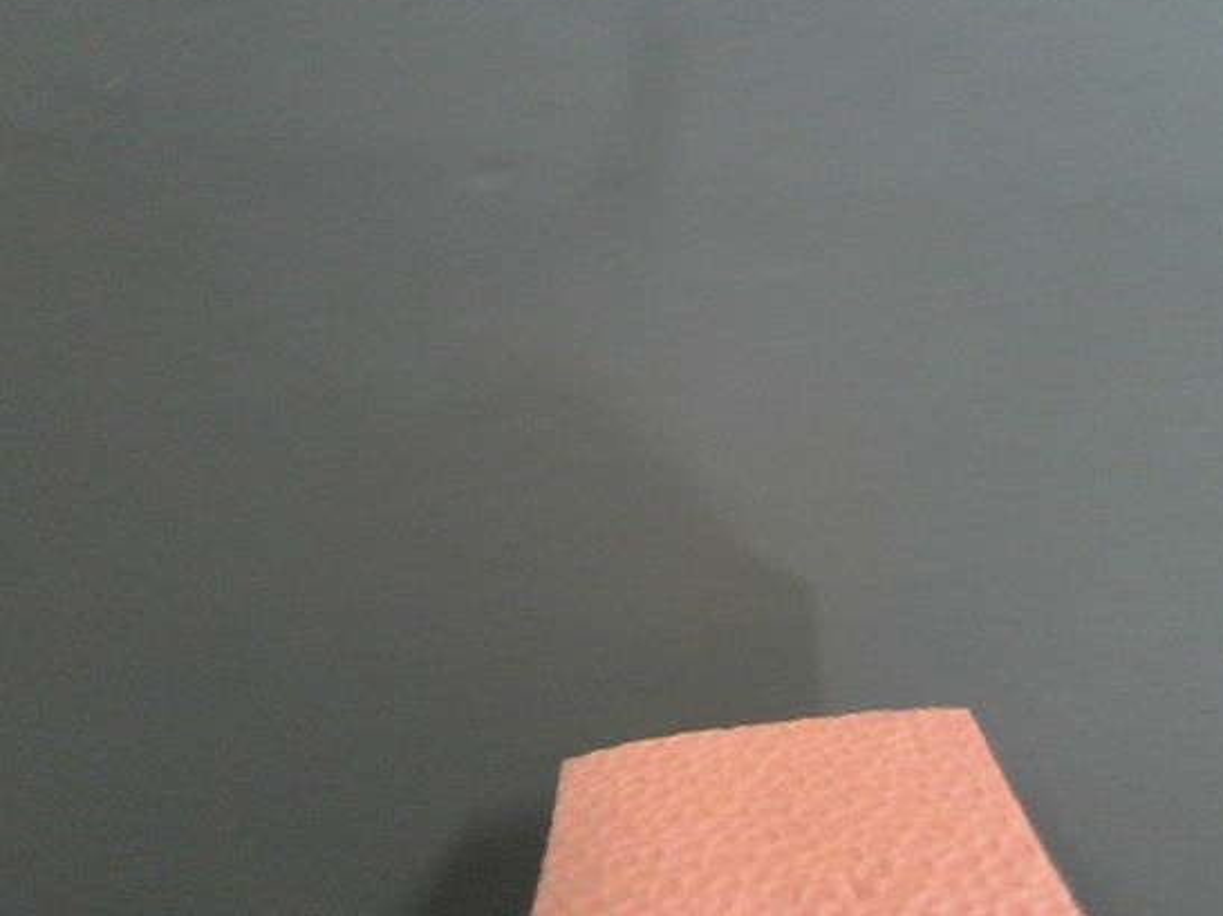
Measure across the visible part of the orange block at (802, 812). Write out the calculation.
Real size ≈ 6.0 cm
Edge pixels: (556, 812), (1022, 812)
Size in the image = 1022 - 556 = 466 px
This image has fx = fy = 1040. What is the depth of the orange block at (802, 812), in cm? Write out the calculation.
Distance from the camera = focal length · real size / size in the image = 1040 · 6.0 / 466 = 13.4 cm
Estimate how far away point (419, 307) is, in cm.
18.8
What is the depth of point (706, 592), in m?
0.20
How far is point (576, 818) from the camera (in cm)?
13.5
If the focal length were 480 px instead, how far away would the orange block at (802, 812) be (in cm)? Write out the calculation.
Distance from the camera = focal length · real size / size in the image = 480 · 6.0 / 466 = 6.2 cm
